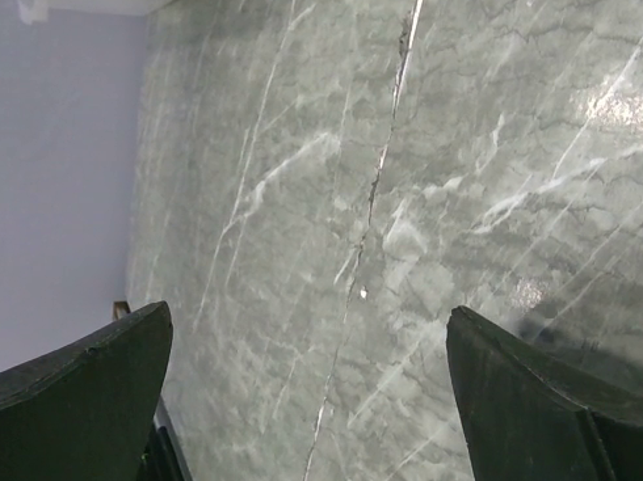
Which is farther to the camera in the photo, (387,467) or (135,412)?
(387,467)

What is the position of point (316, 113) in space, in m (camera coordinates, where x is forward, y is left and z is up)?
(0.255, 0.002, 0.062)

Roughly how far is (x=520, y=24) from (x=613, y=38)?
0.102 ft

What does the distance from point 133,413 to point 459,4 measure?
6.24 inches

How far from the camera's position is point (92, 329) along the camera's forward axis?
73.5 cm

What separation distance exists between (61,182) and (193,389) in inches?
14.63

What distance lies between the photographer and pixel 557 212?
0.140 meters

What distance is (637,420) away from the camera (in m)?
0.068

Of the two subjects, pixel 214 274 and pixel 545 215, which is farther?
pixel 214 274

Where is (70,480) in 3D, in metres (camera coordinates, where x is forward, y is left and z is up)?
(0.091, 0.045, -0.043)

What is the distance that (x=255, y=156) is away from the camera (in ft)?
1.052

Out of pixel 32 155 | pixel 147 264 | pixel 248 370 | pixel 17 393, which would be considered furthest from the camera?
pixel 32 155

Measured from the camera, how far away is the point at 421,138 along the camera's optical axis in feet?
0.616

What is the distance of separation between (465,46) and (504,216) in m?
0.059

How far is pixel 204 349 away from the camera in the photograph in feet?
1.312

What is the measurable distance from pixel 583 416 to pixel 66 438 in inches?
3.31

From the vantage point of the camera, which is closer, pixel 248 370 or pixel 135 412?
pixel 135 412

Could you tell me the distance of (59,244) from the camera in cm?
67.4

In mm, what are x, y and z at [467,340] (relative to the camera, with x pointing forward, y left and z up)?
(124, -36, -24)

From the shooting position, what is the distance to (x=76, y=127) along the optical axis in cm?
63.5

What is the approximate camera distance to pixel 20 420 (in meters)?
0.076

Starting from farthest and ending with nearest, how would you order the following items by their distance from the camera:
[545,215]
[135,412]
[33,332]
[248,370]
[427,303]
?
[33,332], [248,370], [427,303], [545,215], [135,412]

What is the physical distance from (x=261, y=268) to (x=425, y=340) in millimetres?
145
